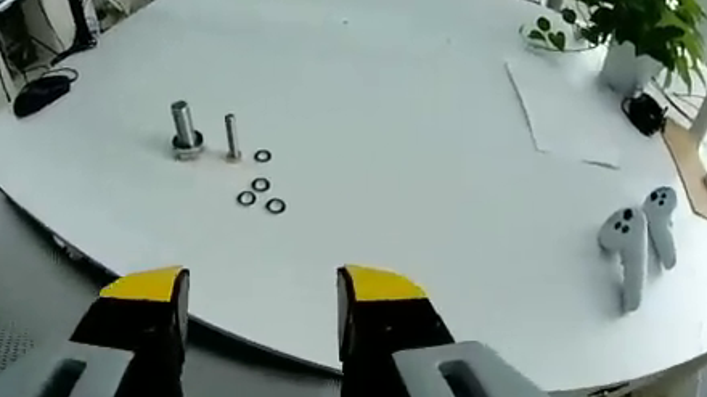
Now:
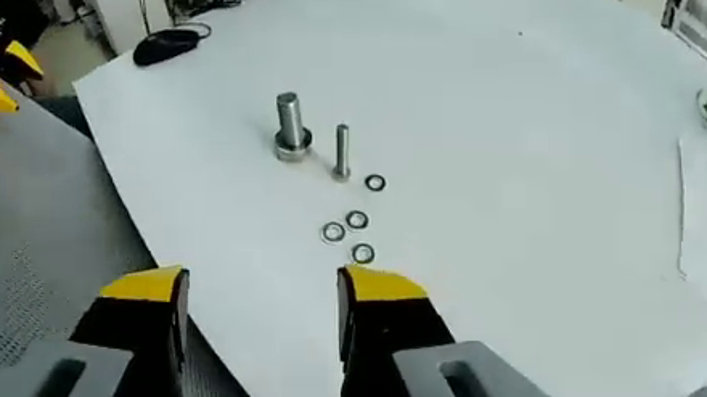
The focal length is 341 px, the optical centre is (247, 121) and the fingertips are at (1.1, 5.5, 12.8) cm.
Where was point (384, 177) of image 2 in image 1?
[269, 150]
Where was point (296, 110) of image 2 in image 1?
[187, 114]
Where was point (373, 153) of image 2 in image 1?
[253, 136]
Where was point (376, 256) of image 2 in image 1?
[287, 206]
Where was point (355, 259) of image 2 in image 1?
[271, 211]
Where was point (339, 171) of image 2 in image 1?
[232, 154]
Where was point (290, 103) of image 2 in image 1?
[182, 109]
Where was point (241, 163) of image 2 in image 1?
[145, 171]
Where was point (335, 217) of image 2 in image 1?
[243, 188]
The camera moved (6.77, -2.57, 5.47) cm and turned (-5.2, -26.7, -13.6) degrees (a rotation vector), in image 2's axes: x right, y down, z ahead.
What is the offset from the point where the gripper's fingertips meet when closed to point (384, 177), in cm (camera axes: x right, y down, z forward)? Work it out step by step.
Same point in image 1: (269, 150)
Lens distortion: too large to triangulate
Depth by eye ~ 28.4 cm
Right of the camera ~ 12.2 cm
Down from the camera ~ 5.0 cm
From the fingertips = (right, down, depth) - fingertips = (12.2, 5.0, 28.4) - (1.1, 5.5, 12.8) = (11.1, -0.5, 15.6) cm
If I closed now, would that point be between the fingertips? no
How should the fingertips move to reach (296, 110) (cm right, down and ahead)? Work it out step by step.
Same point in image 1: (187, 114)
Lens distortion: small
Corrected for the turn = (187, 114) rotated by (5.2, 26.7, 13.6) degrees = (356, 87)
Shift in x = 356 - 296 = 60 px
Pixels from centre = 356 - 247 = 109 px
Depth = (focal length * move right - pixels from centre * move ahead) / shift = (341 * 6.77 - 109 * 5.47) / 60 = (2308.57 - 596.23) / 60 = 1712.34 / 60 = 28.5 cm
Right of the camera = (x - centre x) * depth / focal length = (296 - 247) * 28.5 / 341 = 4.1 cm
Down from the camera = (y - centre y) * depth / focal length = (110 - 121) * 28.5 / 341 = -0.9 cm
From the fingertips = (right, down, depth) - fingertips = (4.1, -0.9, 28.5) - (1.1, 5.5, 12.8) = (3.0, -6.4, 15.7) cm
If I closed now, would that point be between the fingertips? no
